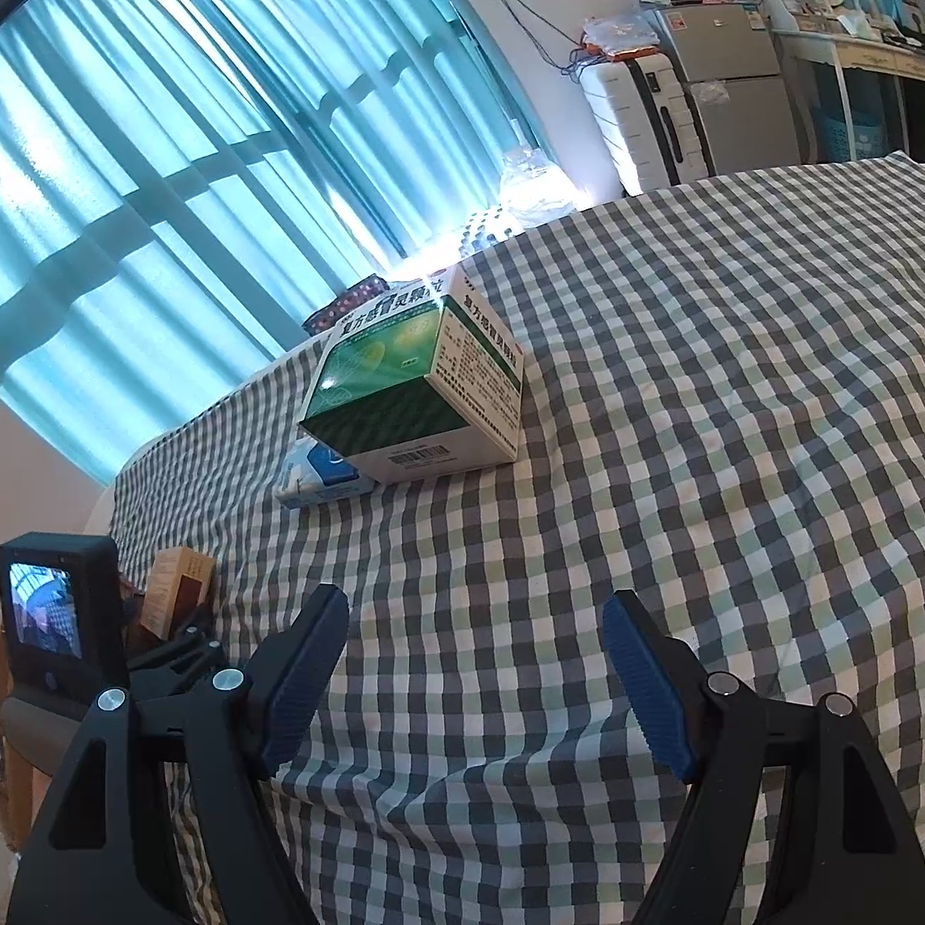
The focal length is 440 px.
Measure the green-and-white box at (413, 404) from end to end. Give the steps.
True size ~ 9.8 cm
Edges: (392, 290), (428, 478)
Size in the image = sqrt((428 - 392)**2 + (478 - 290)**2) = 191 px
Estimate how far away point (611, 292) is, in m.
0.238
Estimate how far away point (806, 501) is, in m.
0.130
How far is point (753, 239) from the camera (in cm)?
20.4
